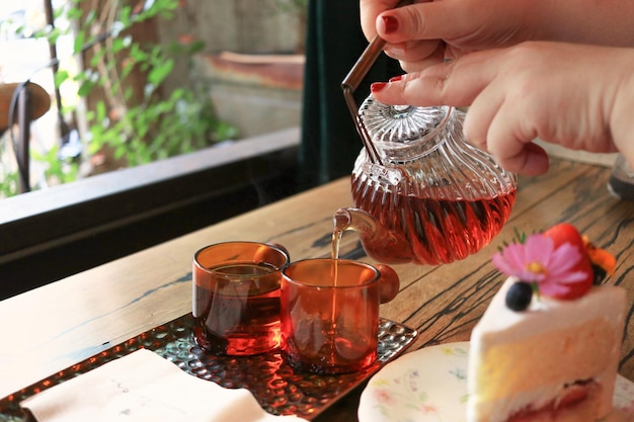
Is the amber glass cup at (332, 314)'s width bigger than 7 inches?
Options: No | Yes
No
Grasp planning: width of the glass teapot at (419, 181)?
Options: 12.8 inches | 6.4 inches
6.4 inches
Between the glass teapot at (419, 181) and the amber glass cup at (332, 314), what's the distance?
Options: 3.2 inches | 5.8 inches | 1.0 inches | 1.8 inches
5.8 inches
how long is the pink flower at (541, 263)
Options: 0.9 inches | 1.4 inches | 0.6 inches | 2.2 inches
2.2 inches
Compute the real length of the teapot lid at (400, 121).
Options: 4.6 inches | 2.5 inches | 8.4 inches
2.5 inches
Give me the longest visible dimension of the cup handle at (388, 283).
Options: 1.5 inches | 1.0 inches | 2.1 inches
1.0 inches
